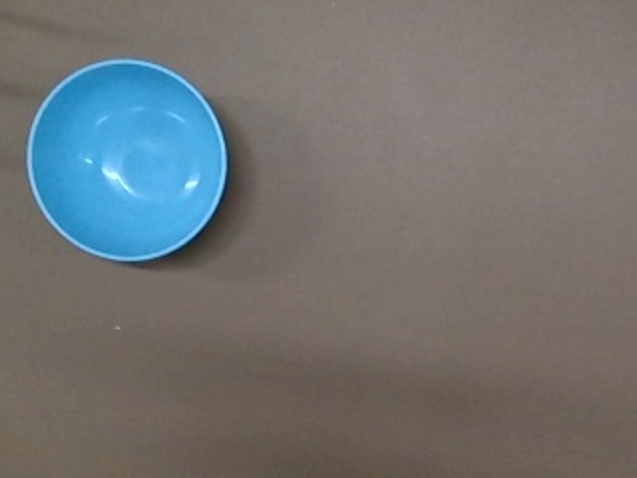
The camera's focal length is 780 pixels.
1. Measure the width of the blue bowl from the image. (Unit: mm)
131
